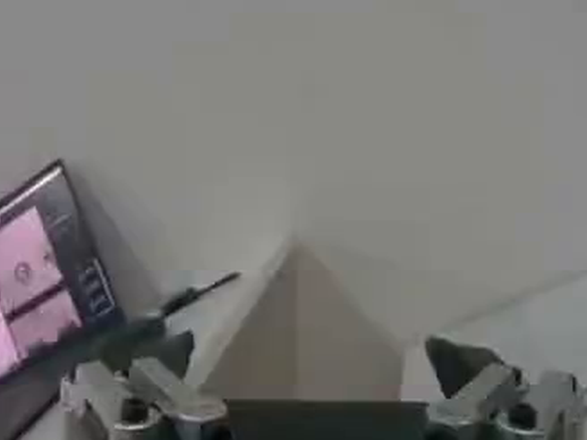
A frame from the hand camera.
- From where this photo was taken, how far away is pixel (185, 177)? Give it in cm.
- 76.7cm
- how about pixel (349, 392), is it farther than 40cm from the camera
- Yes
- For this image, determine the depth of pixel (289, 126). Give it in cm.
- 71.1cm
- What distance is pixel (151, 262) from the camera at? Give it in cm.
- 82.4cm
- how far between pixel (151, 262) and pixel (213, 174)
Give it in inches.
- 6.5in
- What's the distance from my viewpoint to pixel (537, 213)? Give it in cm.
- 67.3cm
